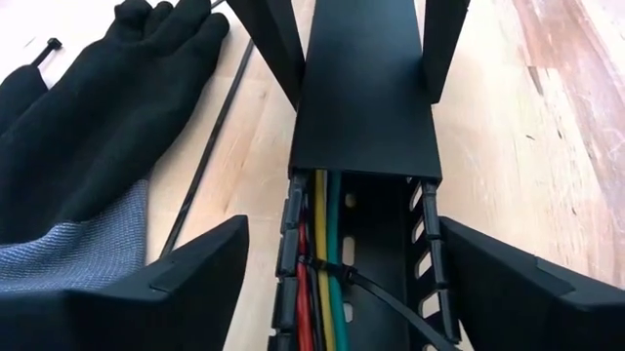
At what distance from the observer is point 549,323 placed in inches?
2.40

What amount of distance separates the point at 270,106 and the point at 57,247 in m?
0.12

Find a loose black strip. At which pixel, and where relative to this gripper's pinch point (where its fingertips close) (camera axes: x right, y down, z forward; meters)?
[210,146], offset (-0.066, -0.036, 0.058)

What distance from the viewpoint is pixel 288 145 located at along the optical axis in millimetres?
169

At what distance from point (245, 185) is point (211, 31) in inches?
4.45

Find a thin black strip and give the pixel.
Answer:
(337,268)

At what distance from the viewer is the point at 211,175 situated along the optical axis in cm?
15.9

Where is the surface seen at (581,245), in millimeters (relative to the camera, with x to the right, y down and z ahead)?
(118, 29, 139)

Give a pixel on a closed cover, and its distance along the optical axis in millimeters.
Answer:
(366, 107), 115 millimeters

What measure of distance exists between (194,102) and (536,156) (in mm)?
185

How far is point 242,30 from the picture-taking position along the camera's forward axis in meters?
0.22

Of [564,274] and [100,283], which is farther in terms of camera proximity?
[100,283]

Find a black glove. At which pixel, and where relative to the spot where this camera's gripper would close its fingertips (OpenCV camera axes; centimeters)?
(88, 146), offset (-12.3, -3.5, 4.6)

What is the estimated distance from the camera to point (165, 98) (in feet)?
0.56

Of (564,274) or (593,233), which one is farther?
(593,233)

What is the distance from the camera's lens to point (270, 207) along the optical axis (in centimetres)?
15.0

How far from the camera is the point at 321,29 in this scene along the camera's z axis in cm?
13.7

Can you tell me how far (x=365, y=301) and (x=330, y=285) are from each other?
0.066 ft

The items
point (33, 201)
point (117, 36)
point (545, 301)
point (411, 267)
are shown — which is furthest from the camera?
point (117, 36)

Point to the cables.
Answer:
(320, 249)

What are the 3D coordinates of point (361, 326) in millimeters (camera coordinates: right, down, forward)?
(17, 54, 114)

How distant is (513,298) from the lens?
7.0 centimetres
